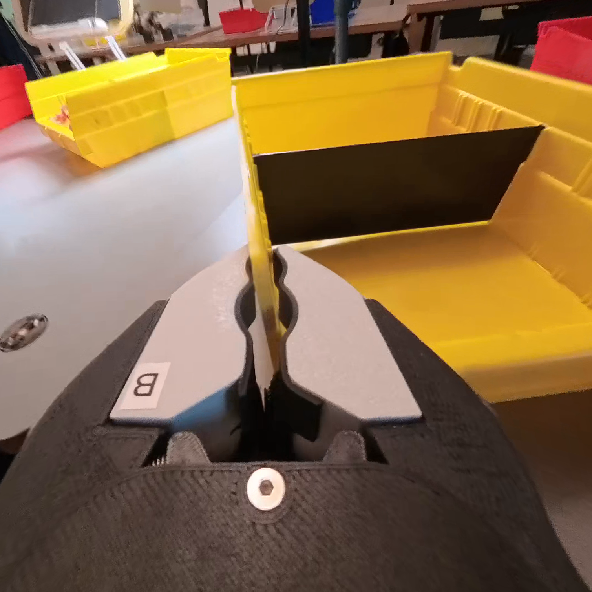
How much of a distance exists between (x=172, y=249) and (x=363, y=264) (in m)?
0.174

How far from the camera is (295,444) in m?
0.155

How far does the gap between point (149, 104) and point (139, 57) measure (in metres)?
0.239

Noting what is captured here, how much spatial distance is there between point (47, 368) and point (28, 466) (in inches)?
7.56

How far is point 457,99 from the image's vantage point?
0.285 m

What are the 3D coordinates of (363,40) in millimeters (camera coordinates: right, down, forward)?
(320, -1243, 1462)

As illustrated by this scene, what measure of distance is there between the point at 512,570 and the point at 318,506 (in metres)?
0.025

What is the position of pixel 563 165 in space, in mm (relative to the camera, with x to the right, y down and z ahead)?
(166, -84, 208)

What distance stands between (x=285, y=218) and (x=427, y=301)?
112 mm

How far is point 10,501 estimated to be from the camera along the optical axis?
0.050 m

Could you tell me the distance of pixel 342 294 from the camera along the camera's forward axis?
0.098 metres

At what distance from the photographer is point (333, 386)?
7.2 centimetres

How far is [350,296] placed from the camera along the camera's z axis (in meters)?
0.098

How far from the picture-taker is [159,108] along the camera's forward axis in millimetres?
454

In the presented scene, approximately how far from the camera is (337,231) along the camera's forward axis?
0.817 feet

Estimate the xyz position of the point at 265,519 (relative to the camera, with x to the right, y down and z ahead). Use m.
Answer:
(-0.005, 0.032, 0.049)

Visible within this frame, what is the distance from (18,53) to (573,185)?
4.421m

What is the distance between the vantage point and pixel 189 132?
0.516m
